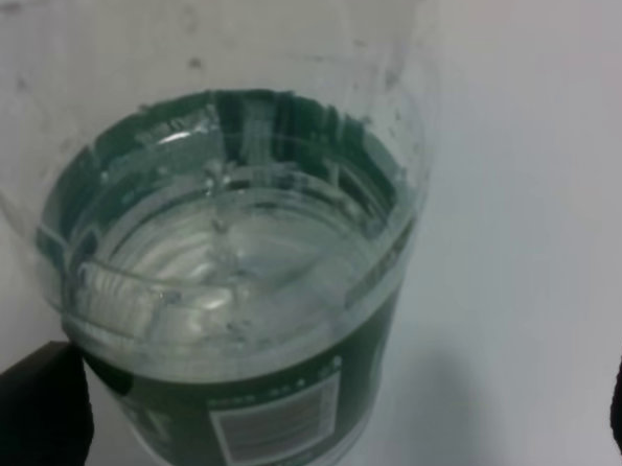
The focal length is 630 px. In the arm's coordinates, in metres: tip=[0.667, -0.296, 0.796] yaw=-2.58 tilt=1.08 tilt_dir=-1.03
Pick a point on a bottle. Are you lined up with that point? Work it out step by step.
Bottle: pixel (262, 398)
Going straight down, the gripper lands at: (356, 402)
Error right in the image ≈ -0.016 m
Error up in the image ≈ -0.011 m
Image right, in the arm's axes = (cos(yaw), sin(yaw)) = (cos(-2.58), sin(-2.58)) = (-0.846, -0.533)
Image up, in the arm's axes = (-sin(yaw), cos(yaw)) = (0.533, -0.846)
Move = error right × image right + error up × image up = -0.016 × (-0.846, -0.533) + (-0.011) × (0.533, -0.846) = (0.008, 0.018) m
New position = tip + move = (0.667, -0.296) + (0.008, 0.018) = (0.675, -0.278) m
Length of the move = √(0.008² + 0.018²) = 0.01970 m
Lined up (within 0.02 m)? 0.01970 < 0.02, so yes
